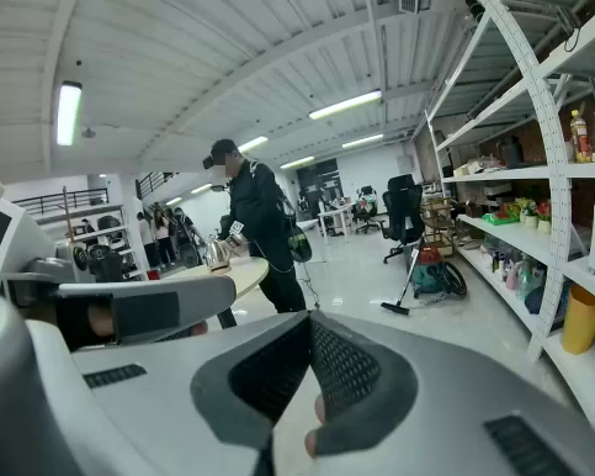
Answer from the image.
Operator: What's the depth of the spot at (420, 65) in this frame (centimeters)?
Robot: The spot at (420, 65) sits about 185.9 centimeters away.
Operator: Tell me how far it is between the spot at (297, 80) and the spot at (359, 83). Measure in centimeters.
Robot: roughly 108.1 centimeters
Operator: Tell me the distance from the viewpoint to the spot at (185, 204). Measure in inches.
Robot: 202.8 inches.
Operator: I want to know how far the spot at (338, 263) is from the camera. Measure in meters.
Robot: It's about 2.988 meters away.
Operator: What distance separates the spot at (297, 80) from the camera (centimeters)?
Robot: Its depth is about 217.4 centimeters.
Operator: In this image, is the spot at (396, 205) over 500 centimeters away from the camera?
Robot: no
